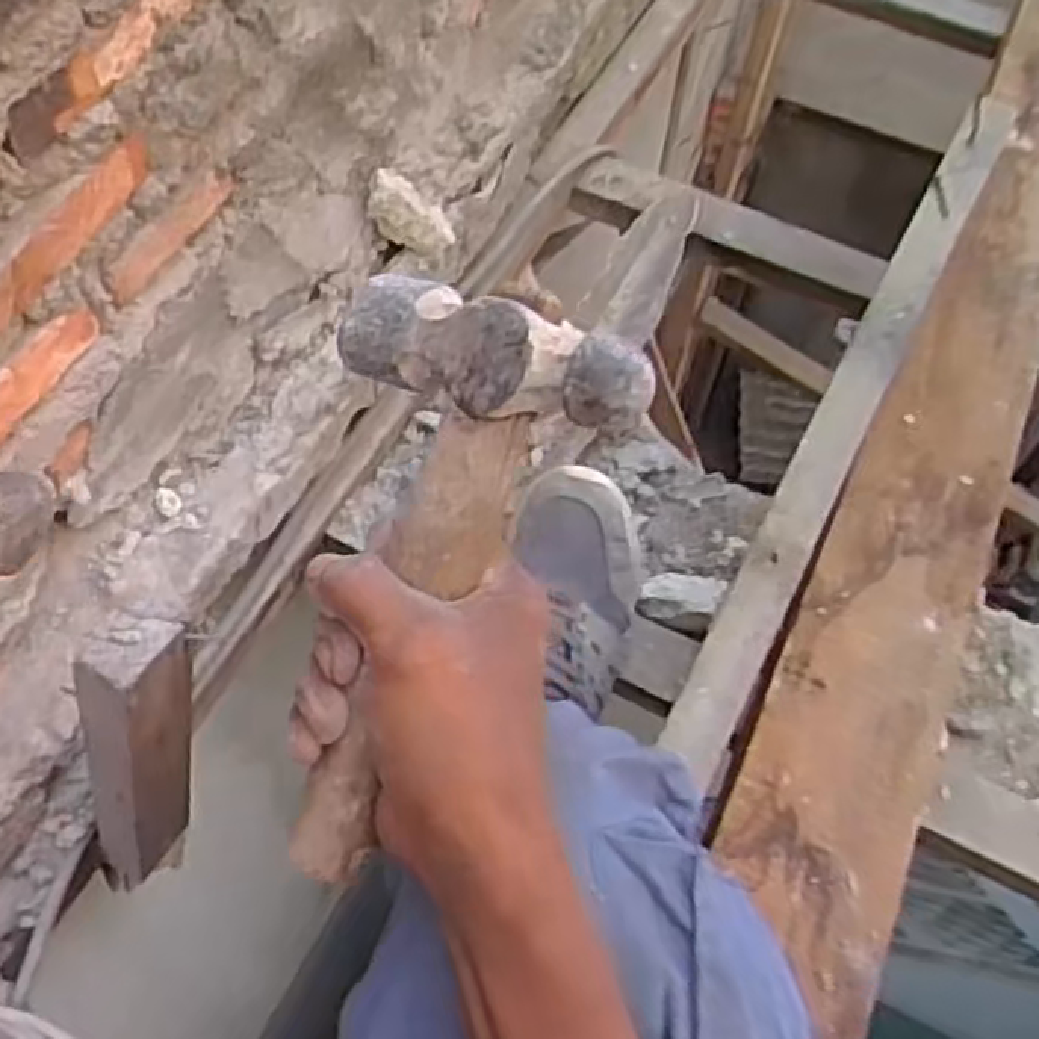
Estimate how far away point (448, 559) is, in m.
0.372
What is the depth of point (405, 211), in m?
0.952
